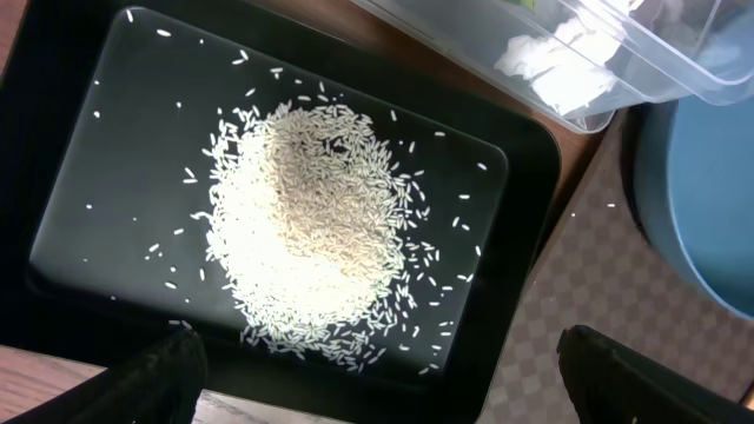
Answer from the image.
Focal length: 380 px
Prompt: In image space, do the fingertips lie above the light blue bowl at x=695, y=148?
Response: no

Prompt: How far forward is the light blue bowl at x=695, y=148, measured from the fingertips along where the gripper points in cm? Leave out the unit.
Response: 19.8

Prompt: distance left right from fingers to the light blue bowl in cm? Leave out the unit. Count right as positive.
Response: 23.0

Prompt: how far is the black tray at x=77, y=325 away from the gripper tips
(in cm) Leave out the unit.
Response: 19.3

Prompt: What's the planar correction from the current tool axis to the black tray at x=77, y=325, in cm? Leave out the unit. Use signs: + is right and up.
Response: [-16.0, -7.0]

